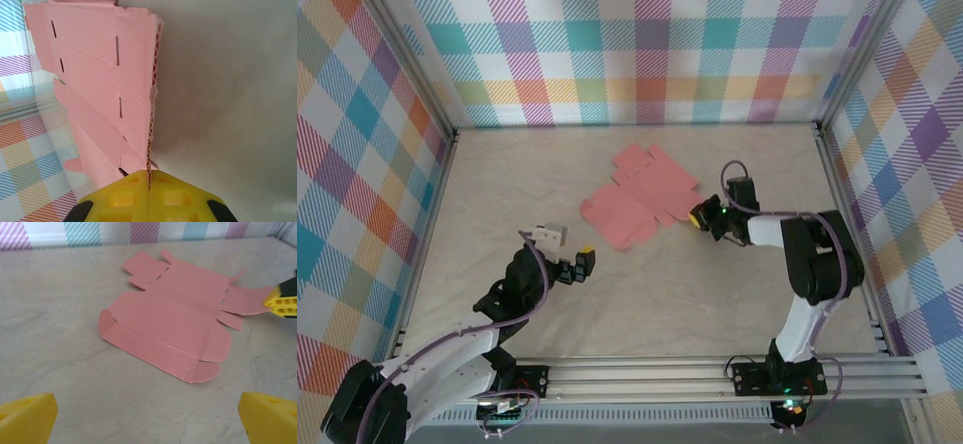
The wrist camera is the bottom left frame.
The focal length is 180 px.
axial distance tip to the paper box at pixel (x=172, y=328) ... 213 millimeters
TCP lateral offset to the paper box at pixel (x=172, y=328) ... right 44 millimeters
